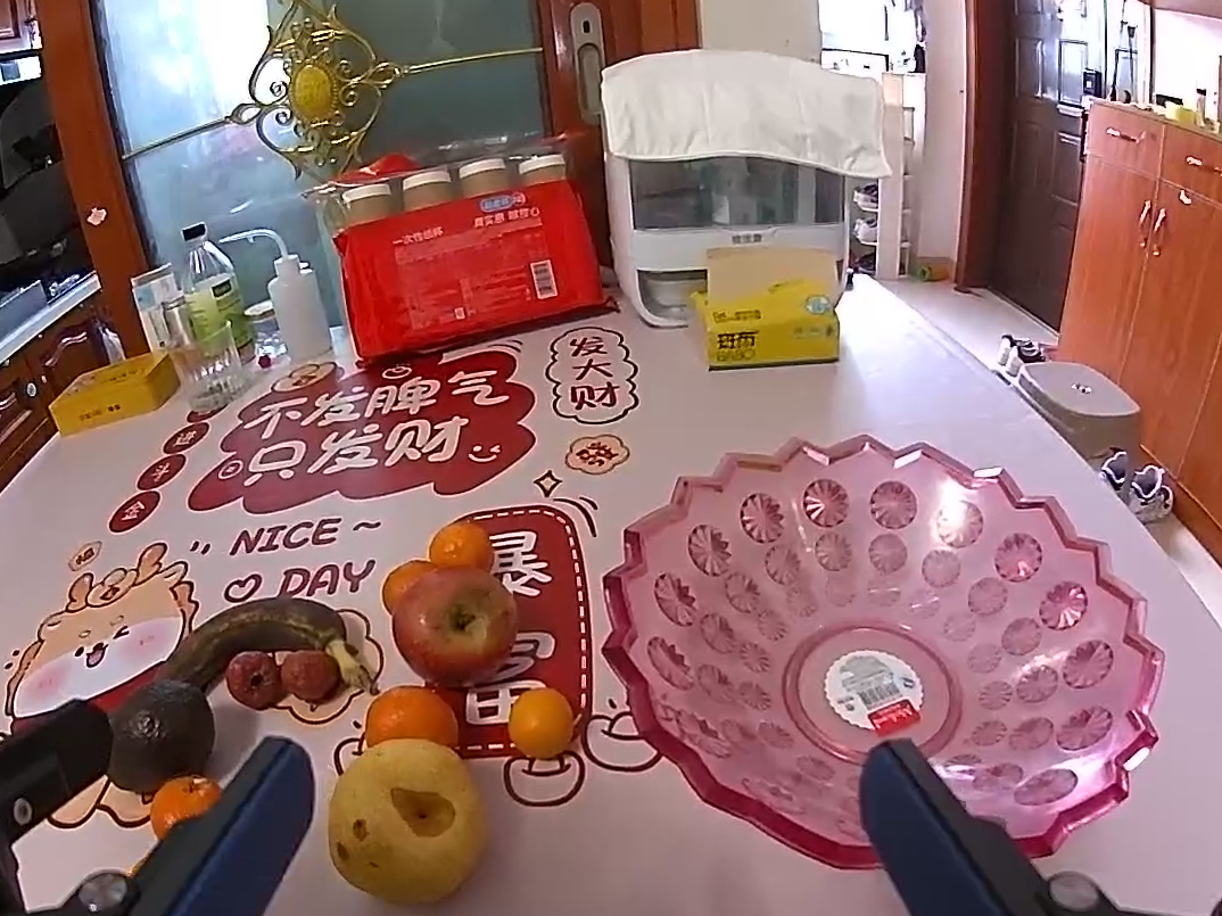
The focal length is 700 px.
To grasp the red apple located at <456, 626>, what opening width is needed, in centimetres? 6.3 cm
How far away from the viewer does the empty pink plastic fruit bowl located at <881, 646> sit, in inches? 14.2 in
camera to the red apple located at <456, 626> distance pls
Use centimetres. 34.6 cm
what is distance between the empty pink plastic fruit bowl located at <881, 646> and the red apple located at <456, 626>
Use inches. 9.1 in
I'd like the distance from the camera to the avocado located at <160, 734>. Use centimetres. 30.5 cm
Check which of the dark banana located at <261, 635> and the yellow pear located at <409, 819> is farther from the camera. the dark banana
